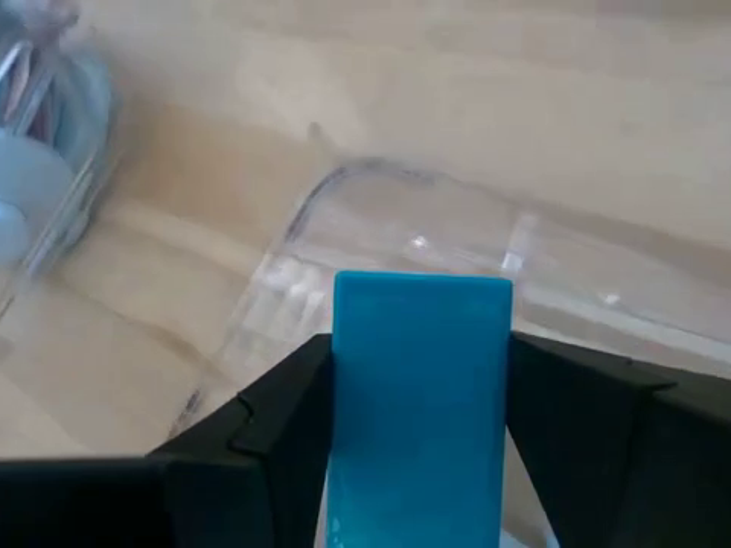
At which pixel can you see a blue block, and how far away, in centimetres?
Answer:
(421, 379), 9 cm
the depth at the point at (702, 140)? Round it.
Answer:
It's 14 cm away.
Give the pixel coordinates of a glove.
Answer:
I can't find the glove in this picture.
